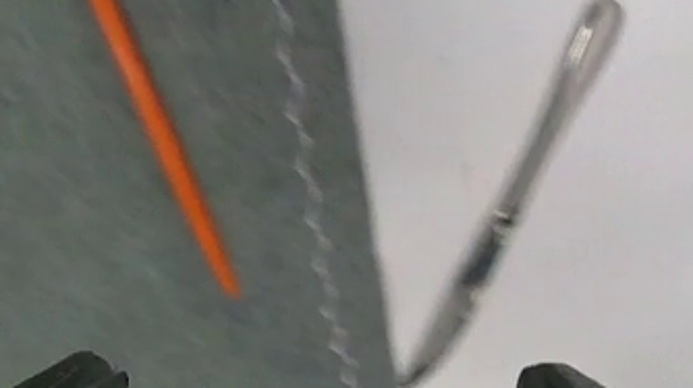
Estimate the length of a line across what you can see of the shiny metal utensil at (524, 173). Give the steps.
Physical size ≈ 18.2 cm
Edges: (422, 378), (611, 0)
Size in the image = sqrt((611 - 422)^2 + (378 - 0)^2) = 423 px
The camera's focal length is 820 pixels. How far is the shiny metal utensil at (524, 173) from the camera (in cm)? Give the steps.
Distance = focal length * physical size / size in the image = 820 * 18.2 / 423 = 35.3 cm
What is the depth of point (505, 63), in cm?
31.9
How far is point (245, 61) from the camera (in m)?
0.290
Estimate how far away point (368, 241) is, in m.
0.339
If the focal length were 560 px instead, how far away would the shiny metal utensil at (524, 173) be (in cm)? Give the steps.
Distance = focal length * physical size / size in the image = 560 * 18.2 / 423 = 24.1 cm
